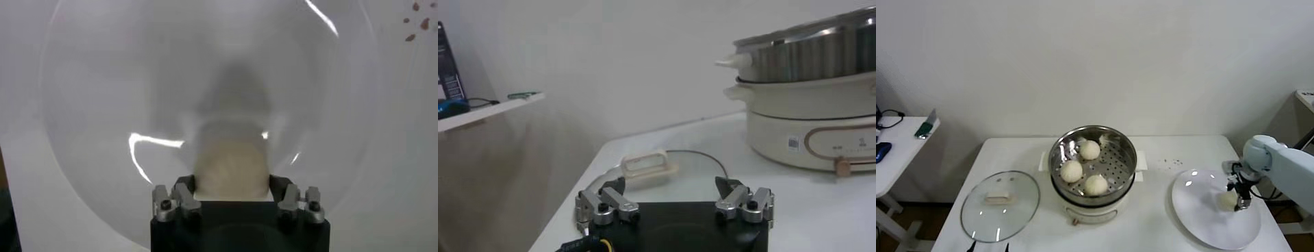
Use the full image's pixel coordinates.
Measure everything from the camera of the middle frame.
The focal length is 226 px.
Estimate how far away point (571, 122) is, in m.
0.776
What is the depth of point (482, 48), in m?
0.723
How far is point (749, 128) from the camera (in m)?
0.447
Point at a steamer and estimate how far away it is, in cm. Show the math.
Location: (811, 102)
Endpoints: (793, 27), (827, 170)
Span in the image = √((827 - 793)² + (170 - 27)²) = 147 px
Actual span ≈ 21.2 cm
Distance from the camera = focal length · actual span / span in the image = 226 · 21.2 / 147 = 32.6 cm
